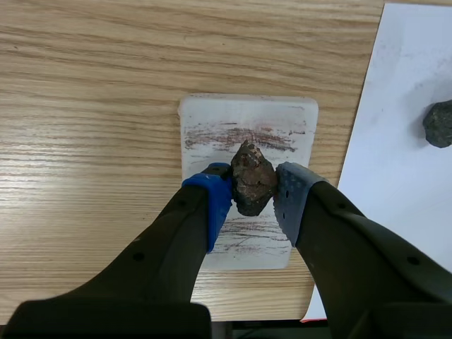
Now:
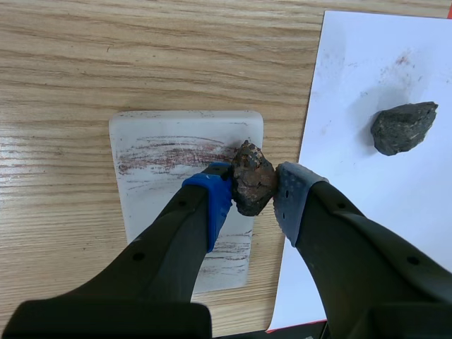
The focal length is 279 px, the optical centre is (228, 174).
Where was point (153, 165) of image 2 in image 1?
[215, 142]
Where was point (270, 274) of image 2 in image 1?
hidden
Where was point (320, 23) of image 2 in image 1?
[379, 15]
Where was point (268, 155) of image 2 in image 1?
[318, 142]
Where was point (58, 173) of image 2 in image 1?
[130, 146]
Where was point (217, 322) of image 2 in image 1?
[254, 305]
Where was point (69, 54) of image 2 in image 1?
[152, 41]
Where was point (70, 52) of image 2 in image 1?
[154, 39]
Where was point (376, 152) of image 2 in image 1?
[426, 144]
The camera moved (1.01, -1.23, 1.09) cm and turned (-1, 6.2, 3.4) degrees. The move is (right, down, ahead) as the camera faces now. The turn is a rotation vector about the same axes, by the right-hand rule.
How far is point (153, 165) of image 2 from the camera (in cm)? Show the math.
Same point in image 1: (215, 142)
Lens distortion: small
Corrected for the turn = (215, 142) rotated by (1, -6.2, -3.4) degrees = (182, 138)
Shift in x = 182 − 153 = 29 px
Pixels from centre = 182 − 228 = -46 px
Depth = (focal length × move right − pixels from centre × move ahead) ÷ shift = (279 × 1.01 − (-46) × 1.09) ÷ 29 = (281.79 − (-50.14)) ÷ 29 = 331.93 ÷ 29 = 11.4 cm
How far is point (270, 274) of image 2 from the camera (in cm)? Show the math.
Same point in image 1: hidden, so can't triangulate
Estimated depth ≈ 17.6 cm
